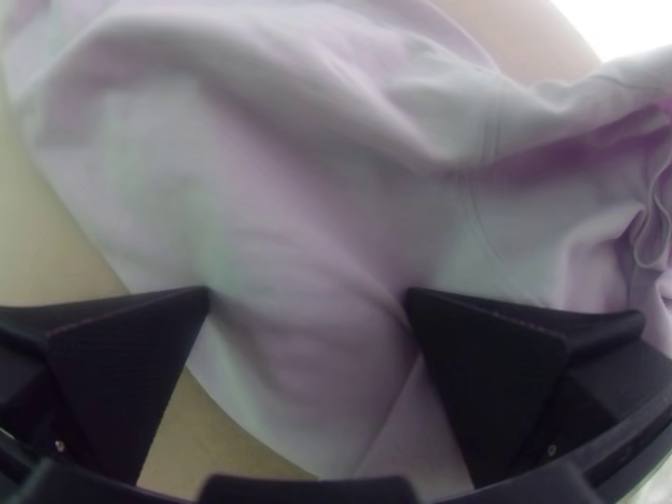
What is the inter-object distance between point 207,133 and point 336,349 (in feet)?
0.286

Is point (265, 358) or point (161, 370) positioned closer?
point (161, 370)

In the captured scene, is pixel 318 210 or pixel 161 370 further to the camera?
pixel 318 210

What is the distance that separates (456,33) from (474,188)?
8.4 cm

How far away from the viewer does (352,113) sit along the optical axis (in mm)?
102

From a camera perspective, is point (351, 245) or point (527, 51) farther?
point (527, 51)

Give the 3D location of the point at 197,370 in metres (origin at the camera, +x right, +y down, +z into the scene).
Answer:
(-0.051, 0.046, 0.108)

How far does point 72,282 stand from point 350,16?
0.176 metres

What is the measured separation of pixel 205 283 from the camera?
10.4 centimetres

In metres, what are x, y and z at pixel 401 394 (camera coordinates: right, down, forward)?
(0.026, 0.055, 0.114)

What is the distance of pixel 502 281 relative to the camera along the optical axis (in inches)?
4.39

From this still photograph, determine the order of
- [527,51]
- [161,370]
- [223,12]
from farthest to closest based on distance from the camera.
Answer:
[527,51] → [223,12] → [161,370]

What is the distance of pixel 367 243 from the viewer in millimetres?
110

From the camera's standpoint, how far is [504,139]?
4.24 inches

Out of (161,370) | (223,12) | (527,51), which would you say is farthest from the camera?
(527,51)

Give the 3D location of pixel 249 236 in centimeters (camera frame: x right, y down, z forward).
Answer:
(-2.8, -0.5, 10.1)

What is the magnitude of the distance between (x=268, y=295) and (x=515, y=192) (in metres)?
0.103

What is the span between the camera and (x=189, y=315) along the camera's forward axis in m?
0.091

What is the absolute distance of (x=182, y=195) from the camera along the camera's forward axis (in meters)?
0.100

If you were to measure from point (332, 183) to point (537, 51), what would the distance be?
163 mm

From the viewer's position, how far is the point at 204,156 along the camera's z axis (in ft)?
0.328

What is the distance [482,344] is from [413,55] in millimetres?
110

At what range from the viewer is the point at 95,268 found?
109mm
